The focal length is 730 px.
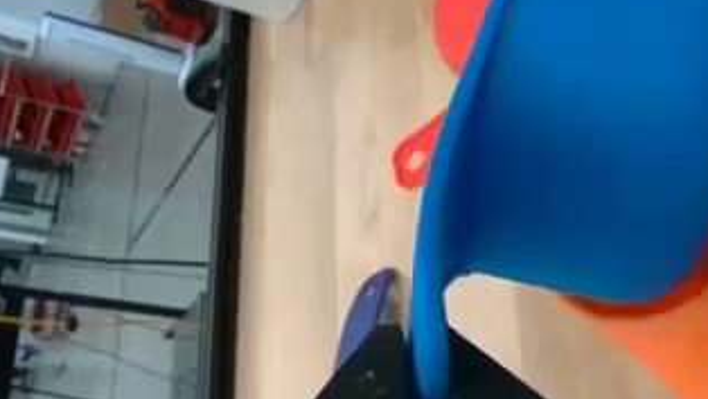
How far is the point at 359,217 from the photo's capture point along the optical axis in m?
0.41

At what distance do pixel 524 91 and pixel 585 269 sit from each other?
0.125 ft

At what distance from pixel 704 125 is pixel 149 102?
4777 millimetres

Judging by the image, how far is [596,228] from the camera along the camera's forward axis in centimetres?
13.9

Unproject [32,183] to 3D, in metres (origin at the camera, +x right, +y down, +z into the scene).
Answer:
(-1.976, -0.094, 4.470)

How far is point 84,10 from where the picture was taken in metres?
4.60

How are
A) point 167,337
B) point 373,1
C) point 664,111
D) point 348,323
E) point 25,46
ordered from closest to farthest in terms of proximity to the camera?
point 664,111
point 348,323
point 373,1
point 167,337
point 25,46

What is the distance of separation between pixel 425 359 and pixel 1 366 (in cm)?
298.7

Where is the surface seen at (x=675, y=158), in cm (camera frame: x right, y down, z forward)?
(5.8, -0.7, 13.3)

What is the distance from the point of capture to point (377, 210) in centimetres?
39.2

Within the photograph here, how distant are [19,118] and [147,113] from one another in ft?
2.50

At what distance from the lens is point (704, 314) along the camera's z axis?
6.00 inches

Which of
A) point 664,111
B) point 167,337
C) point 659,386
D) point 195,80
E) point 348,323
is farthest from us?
point 167,337

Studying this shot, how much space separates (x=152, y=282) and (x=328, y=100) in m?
3.64

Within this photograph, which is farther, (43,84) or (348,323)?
(43,84)

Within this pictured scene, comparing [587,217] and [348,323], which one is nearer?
[587,217]

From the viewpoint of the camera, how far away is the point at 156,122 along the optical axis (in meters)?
4.63

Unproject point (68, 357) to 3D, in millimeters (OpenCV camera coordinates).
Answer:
(-1308, 724, 3292)

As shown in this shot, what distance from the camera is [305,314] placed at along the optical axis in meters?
0.45

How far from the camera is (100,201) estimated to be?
14.615 feet

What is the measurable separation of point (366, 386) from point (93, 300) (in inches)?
124.30

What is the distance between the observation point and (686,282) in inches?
5.94

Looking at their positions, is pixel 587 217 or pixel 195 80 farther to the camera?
pixel 195 80
